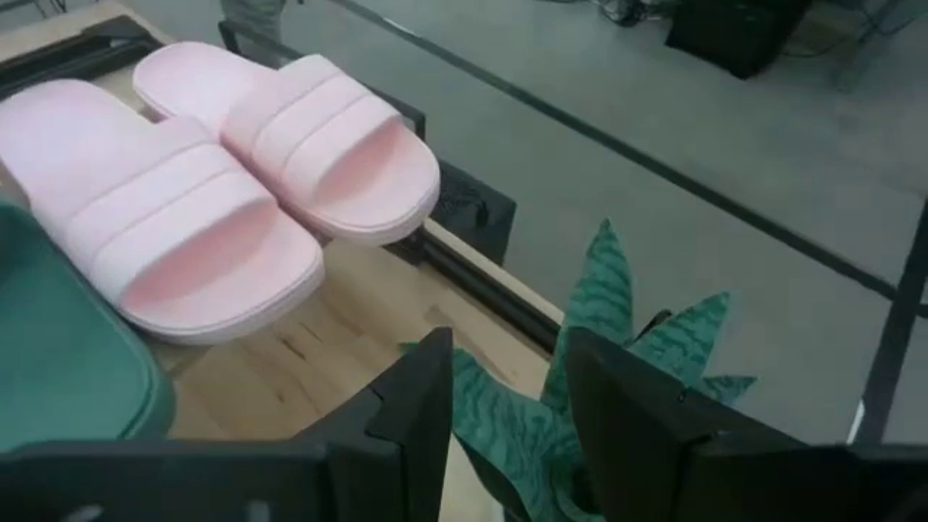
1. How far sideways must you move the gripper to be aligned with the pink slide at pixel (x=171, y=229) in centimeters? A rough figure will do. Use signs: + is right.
-15
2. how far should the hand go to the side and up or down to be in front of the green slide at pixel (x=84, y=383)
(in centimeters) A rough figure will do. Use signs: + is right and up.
-17, -6
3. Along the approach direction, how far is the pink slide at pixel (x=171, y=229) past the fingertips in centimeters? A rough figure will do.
12
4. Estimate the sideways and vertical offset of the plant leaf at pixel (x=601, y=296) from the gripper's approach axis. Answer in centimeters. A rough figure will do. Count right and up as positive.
+6, -4
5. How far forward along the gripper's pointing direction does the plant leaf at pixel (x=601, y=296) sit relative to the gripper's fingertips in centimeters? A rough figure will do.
12
